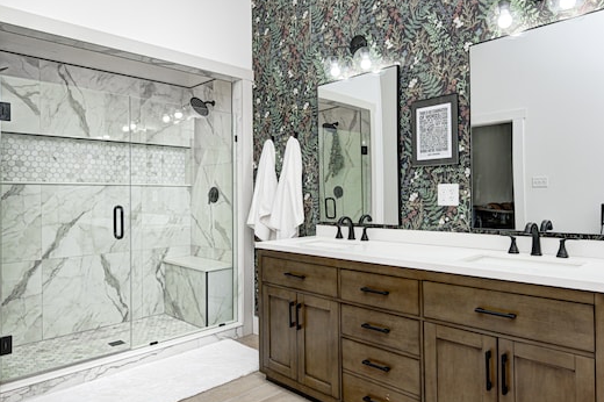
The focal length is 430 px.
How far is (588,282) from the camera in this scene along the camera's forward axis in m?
1.39

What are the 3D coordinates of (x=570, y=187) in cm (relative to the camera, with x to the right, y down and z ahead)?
(125, -6, 194)

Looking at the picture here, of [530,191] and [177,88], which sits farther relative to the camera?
[177,88]

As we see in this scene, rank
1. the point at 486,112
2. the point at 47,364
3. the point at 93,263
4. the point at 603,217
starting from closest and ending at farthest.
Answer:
the point at 603,217, the point at 486,112, the point at 47,364, the point at 93,263

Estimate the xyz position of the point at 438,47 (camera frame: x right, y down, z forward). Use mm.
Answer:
(788, -887, 2423)

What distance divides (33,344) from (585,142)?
11.8 feet

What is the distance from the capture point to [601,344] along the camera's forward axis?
4.55ft

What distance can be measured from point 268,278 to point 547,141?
173 centimetres

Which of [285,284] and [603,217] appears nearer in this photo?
[603,217]

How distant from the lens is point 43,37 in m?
2.69

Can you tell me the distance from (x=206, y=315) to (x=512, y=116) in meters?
2.78

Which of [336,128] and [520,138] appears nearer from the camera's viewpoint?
[520,138]

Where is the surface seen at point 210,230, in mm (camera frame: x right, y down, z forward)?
(-805, 262, 3800)

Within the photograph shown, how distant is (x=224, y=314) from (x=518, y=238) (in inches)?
97.9

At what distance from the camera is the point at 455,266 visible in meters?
1.75

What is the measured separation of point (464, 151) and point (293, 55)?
65.4 inches

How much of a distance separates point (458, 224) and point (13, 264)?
296 cm

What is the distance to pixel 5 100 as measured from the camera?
298cm

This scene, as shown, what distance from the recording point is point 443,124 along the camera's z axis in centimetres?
240

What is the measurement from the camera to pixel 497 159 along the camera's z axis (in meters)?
2.17

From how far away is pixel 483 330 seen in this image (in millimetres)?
1672

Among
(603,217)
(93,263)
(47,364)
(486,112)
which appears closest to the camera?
(603,217)

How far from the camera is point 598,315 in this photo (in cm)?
139
